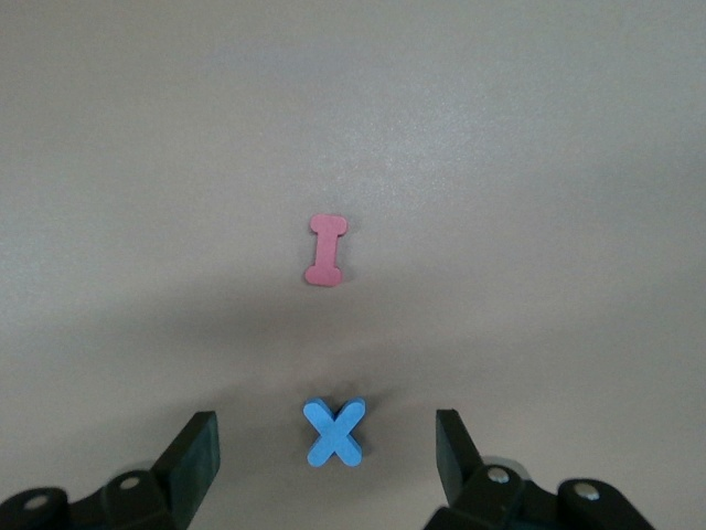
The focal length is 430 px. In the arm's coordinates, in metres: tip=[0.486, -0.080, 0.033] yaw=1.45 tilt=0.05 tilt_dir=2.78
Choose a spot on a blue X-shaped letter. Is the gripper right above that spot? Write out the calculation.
Blue X-shaped letter: pixel (337, 441)
Where the gripper would land: (330, 385)
Error right in the picture ≈ 0.003 m
Error up in the picture ≈ -0.025 m
Picture right, in the arm's axes = (cos(yaw), sin(yaw)) = (cos(1.45), sin(1.45)) = (0.121, 0.993)
Picture up, in the arm's axes = (-sin(yaw), cos(yaw)) = (-0.993, 0.121)
Move = error right × picture right + error up × picture up = 0.003 × (0.121, 0.993) + (-0.025) × (-0.993, 0.121) = (0.025, 0.000) m
Target = tip + move = (0.486, -0.080) + (0.025, 0.000) = (0.511, -0.080) m
Length of the move = √(0.025² + 0.000²) = 0.025 m
Lined up (within 0.02 m)? 0.025 ≥ 0.02, so no
